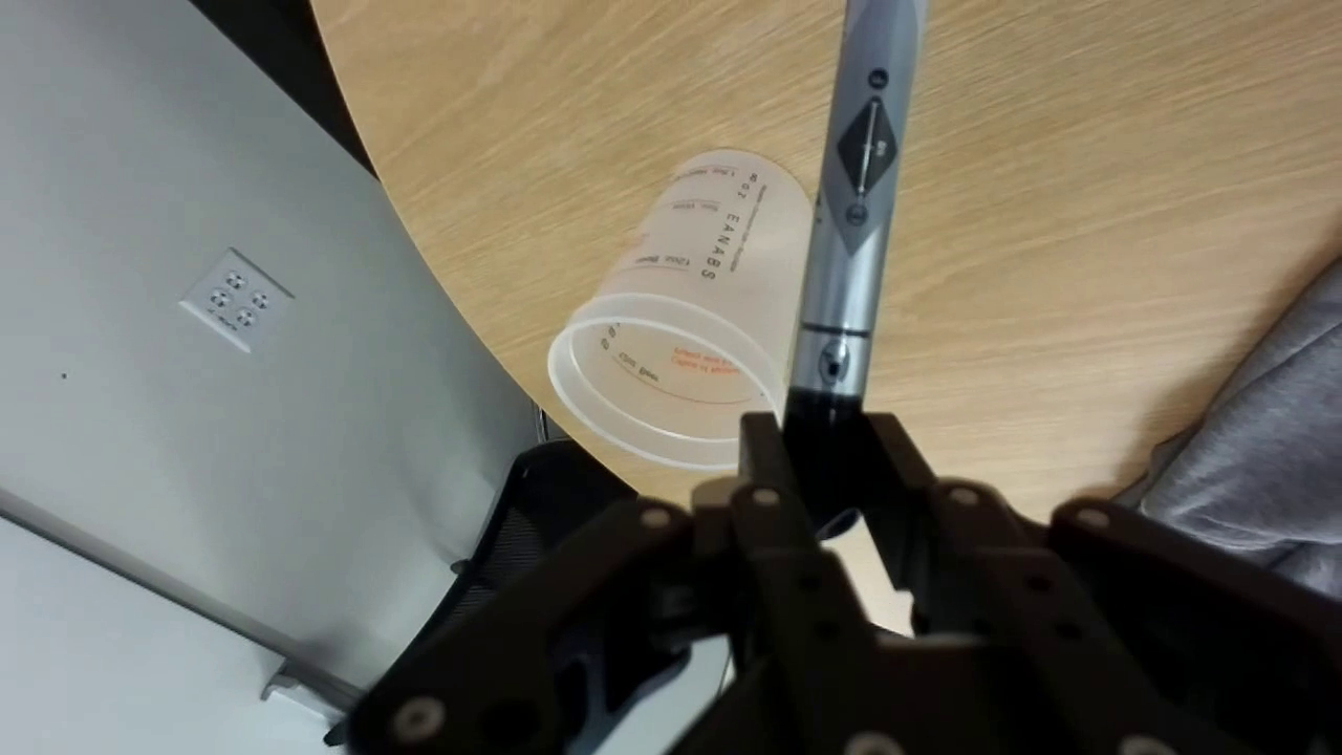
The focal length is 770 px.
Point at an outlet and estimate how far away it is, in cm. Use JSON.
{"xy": [235, 297], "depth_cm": 120.6}
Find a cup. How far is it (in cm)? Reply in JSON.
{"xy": [668, 352], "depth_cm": 33.8}
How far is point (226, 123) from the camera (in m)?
1.231
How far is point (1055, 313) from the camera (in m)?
0.345
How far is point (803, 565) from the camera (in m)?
0.101
